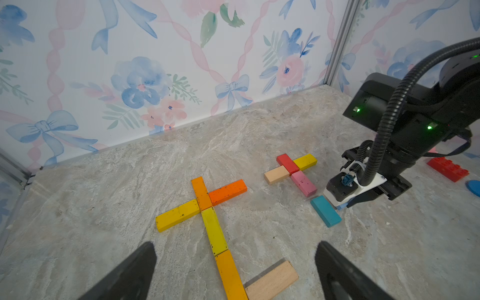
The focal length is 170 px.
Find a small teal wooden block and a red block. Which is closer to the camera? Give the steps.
Small teal wooden block: at (327, 213), depth ≈ 35.4 cm
Red block: at (285, 161), depth ≈ 45.4 cm
Depths: 35.4 < 45.4
Answer: small teal wooden block
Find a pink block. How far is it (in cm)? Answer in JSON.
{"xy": [300, 179], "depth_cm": 41.4}
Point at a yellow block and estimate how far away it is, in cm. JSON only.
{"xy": [175, 216], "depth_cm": 35.7}
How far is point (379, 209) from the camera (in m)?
0.37
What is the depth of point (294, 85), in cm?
76.5
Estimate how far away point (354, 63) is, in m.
0.71
